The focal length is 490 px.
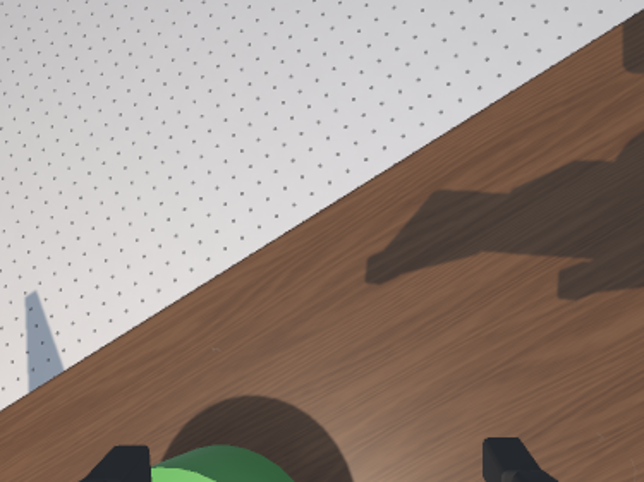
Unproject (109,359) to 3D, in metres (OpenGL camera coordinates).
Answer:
(-0.118, -0.067, -0.278)

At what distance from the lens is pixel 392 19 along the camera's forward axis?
101.5 centimetres

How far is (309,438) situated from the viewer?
0.777 ft

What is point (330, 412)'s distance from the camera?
237mm

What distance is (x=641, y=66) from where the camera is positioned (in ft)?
0.749

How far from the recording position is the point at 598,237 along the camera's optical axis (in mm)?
218

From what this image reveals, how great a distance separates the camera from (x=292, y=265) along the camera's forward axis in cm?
25.8

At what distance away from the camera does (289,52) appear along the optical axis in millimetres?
1070

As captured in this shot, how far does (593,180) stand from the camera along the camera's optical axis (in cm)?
22.4

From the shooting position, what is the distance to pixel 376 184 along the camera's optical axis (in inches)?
10.00

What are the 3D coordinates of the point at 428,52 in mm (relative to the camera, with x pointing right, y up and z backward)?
(216, 376, -978)
